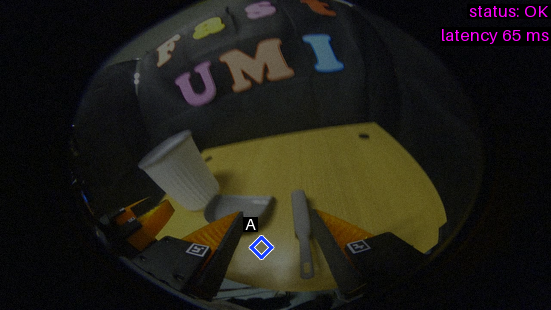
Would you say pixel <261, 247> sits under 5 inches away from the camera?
no
